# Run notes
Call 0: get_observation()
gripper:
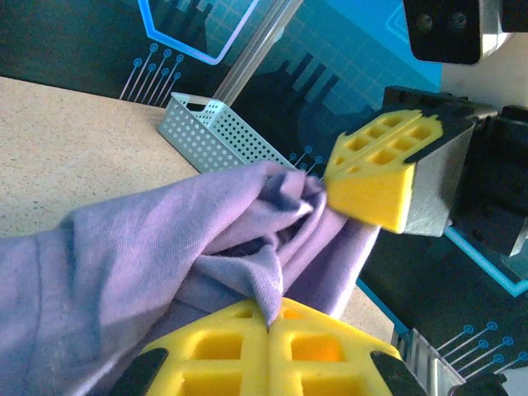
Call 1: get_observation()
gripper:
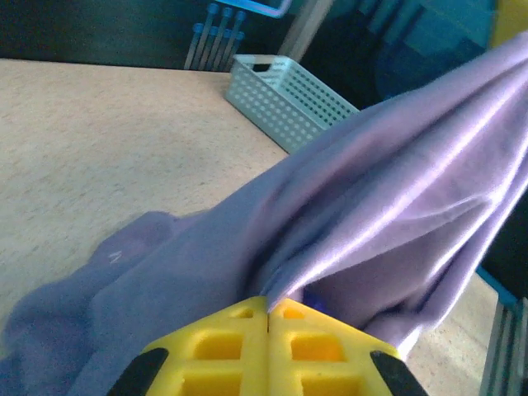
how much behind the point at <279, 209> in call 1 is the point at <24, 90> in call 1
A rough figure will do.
30 cm.
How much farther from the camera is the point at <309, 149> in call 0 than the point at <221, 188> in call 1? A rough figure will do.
34 cm.
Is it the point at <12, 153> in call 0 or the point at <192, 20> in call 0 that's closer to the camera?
The point at <12, 153> in call 0.
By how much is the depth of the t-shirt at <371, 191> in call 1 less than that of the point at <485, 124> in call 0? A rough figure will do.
7 cm.
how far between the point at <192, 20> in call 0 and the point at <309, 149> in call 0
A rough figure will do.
38 cm.
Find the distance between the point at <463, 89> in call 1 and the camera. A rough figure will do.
8 cm.
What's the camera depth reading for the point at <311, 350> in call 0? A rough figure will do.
7 cm.
